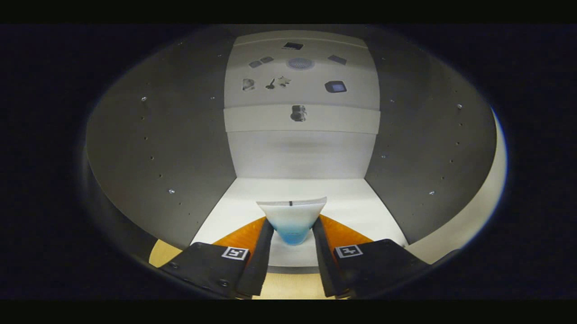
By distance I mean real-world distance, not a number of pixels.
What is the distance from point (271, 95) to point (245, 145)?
12.9 centimetres

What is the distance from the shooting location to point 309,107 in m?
0.255

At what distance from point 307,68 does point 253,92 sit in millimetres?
117

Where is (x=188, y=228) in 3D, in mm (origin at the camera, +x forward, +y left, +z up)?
(155, 148, -99)

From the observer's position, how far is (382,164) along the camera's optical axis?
0.248m

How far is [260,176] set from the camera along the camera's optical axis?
1.091ft

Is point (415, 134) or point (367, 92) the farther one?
point (367, 92)

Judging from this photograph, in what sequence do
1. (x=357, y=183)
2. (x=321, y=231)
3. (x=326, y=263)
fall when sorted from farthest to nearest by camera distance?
(x=357, y=183) → (x=321, y=231) → (x=326, y=263)

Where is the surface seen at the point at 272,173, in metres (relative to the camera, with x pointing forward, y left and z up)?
(0.329, 0.045, -0.016)

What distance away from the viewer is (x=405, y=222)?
15.5cm

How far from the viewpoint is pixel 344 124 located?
0.265 metres

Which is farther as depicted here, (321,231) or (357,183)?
(357,183)

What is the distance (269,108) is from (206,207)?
23.3cm

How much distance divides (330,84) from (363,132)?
129 millimetres

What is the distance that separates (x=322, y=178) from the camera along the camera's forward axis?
329mm

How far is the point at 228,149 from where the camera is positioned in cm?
29.3

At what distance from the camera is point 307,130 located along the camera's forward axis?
10.88 inches
